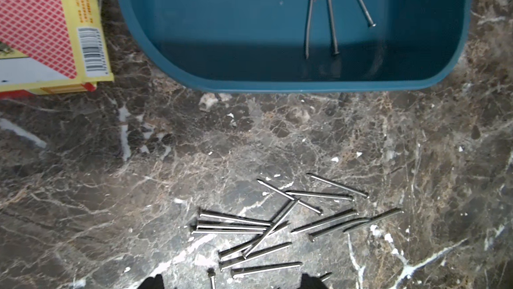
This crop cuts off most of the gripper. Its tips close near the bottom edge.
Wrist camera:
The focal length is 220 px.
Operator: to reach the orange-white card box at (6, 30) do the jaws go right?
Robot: No.
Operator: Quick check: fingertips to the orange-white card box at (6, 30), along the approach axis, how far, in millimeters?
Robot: 92
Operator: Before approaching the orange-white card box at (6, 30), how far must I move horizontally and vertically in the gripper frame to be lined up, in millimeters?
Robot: 138 left and 92 up
